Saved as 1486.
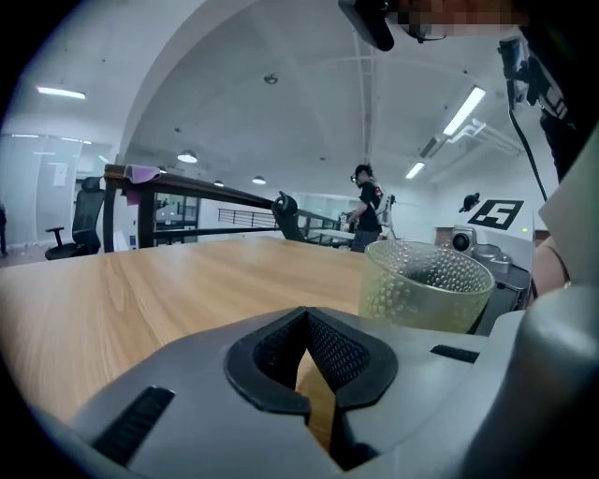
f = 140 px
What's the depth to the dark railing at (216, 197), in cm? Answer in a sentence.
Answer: From the lens, the dark railing at (216, 197) is about 68.0 cm away.
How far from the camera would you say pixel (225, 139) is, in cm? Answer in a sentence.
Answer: The camera's distance to pixel (225, 139) comes out to 352.3 cm.
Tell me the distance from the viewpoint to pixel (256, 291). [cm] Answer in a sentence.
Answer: Pixel (256, 291) has a depth from the camera of 24.1 cm.
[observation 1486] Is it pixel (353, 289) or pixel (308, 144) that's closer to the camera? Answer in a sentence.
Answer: Between pixel (308, 144) and pixel (353, 289), the nearer to the camera turns out to be pixel (353, 289).
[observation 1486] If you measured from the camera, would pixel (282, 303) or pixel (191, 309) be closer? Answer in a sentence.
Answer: Of pixel (282, 303) and pixel (191, 309), the shallower in depth is pixel (191, 309).
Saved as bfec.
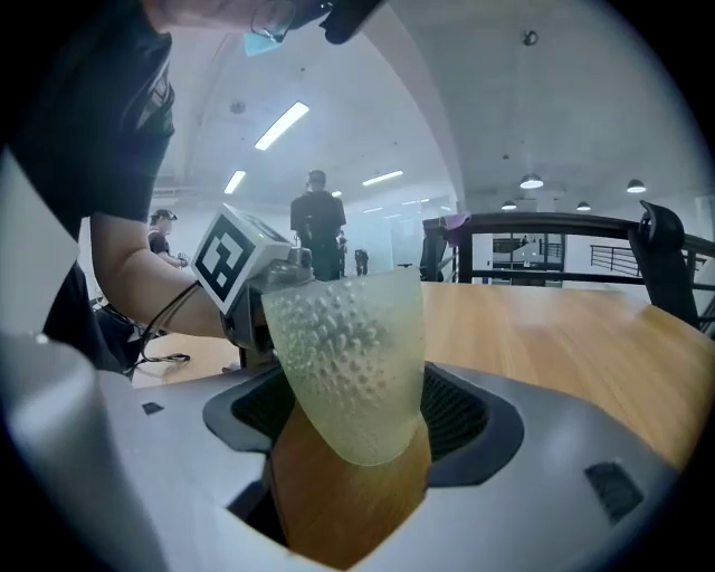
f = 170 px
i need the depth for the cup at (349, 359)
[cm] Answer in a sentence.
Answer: The cup at (349, 359) lies at roughly 6.1 cm from the camera.
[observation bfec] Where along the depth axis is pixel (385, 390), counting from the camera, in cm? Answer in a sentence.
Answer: As far as I can tell, pixel (385, 390) is 6.1 cm from the camera.
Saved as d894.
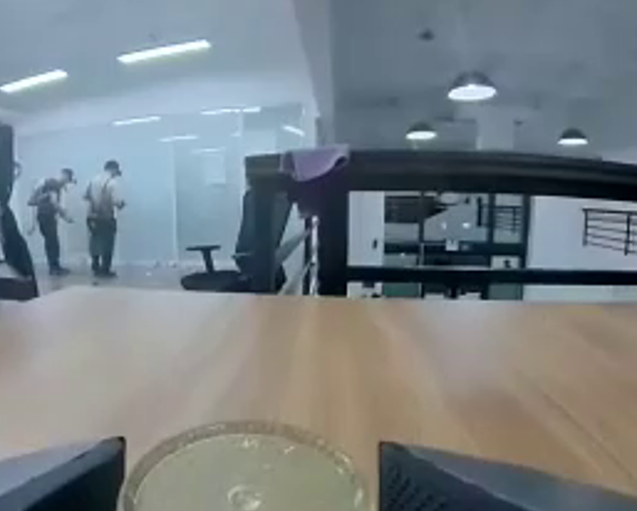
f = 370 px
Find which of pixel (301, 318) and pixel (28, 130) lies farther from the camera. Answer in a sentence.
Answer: Between pixel (301, 318) and pixel (28, 130), the more distant from the lens is pixel (28, 130).
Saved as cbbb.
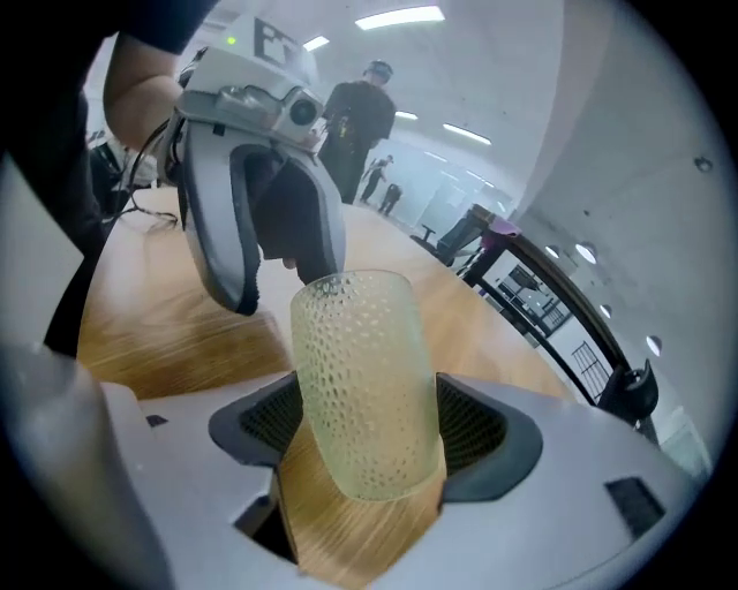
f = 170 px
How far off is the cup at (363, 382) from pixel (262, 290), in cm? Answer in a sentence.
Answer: The straight-line distance between pixel (262, 290) and the cup at (363, 382) is 17.2 cm.
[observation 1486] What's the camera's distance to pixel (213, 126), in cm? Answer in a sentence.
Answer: Pixel (213, 126) has a depth from the camera of 287.2 cm.
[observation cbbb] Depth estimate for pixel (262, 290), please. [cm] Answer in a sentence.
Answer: The z-distance from the camera to pixel (262, 290) is 18.4 cm.
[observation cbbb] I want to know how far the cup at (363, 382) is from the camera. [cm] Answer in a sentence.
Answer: The estimated depth of the cup at (363, 382) from the camera is 7.2 cm.
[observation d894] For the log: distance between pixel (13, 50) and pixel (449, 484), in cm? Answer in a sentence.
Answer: In the real scene, pixel (13, 50) and pixel (449, 484) are separated by 586.9 cm, point to point.
